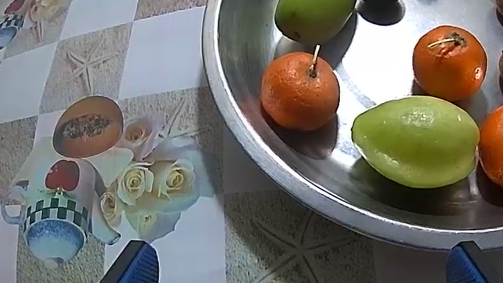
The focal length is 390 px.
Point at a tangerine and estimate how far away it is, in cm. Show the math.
Pixel: (299, 83)
Opposite edges: (261, 91), (339, 91)
Apparent span = 339 − 261 = 78 px
Real span ≈ 3.5 cm
Distance = focal length × real span / apparent span = 390 × 3.5 / 78 = 17.5 cm
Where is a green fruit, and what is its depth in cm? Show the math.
Pixel: (421, 141)
Opposite edges: (415, 96), (415, 188)
Apparent span = 188 − 96 = 92 px
Real span ≈ 3.8 cm
Distance = focal length × real span / apparent span = 390 × 3.8 / 92 = 16.1 cm
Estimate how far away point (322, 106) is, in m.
0.172
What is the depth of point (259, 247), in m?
0.174
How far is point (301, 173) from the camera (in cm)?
15.6
